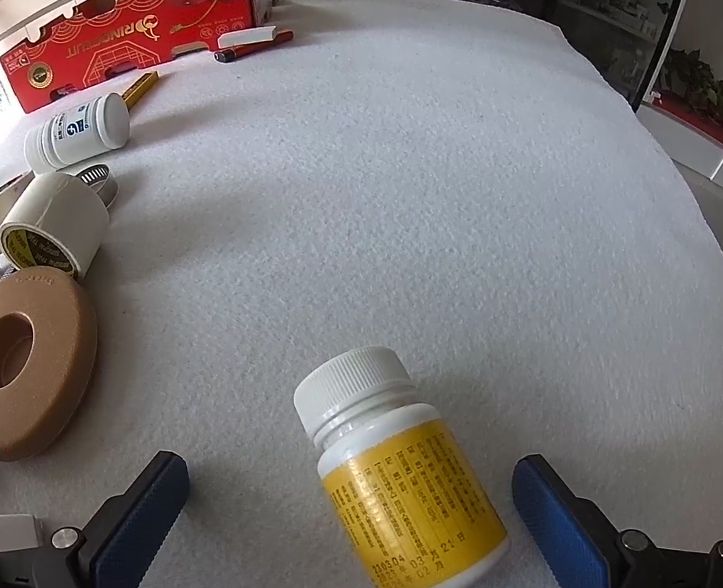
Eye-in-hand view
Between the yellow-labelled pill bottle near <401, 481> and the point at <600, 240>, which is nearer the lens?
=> the yellow-labelled pill bottle near <401, 481>
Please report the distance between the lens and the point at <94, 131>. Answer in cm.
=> 17.7 cm
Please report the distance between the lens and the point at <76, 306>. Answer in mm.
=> 116 mm
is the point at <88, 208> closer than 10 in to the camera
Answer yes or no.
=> yes
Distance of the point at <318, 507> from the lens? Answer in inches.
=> 3.9 in
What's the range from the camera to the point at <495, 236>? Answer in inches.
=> 6.3 in
